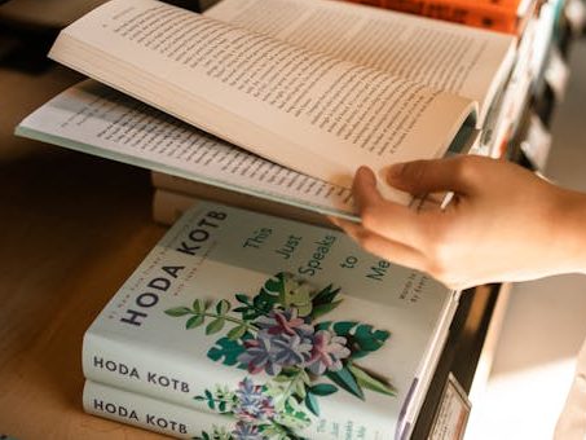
Give me the range from the camera to the open book seen at [269, 89]. I need it in centimetres.
80.1 centimetres
Give me the range from the camera to the book page seen at [260, 88]. I need it in centimetres.
80.0 centimetres
How far into the scene is pixel [203, 303], counting from the camera, in centimetres?
82.3 centimetres
Relative to pixel [159, 137], how far back does pixel [430, 16] sit, in centimetres?
25.5 centimetres
Let me know the depth of pixel [317, 284]. I need it in centimetres.
84.9 centimetres
